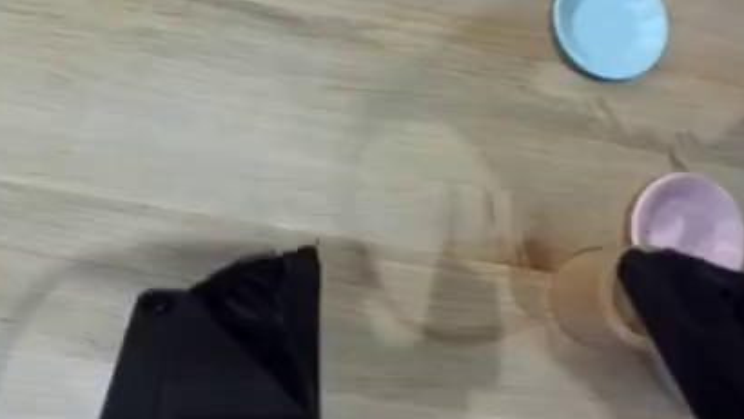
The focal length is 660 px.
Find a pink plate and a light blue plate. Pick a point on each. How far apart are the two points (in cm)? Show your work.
Pink plate: pixel (686, 220), depth ≈ 42.9 cm
Light blue plate: pixel (610, 19), depth ≈ 44.2 cm
Offset in the image plane ≈ 14.1 cm
Depth offset = 44.2 − 42.9 = 1.3 cm
Distance = √(offset in the image plane² + depth offset²) = √(14.1² + 1.3²) = 14.2 cm
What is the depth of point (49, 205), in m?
0.381
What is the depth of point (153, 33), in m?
0.403
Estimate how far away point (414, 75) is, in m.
0.422
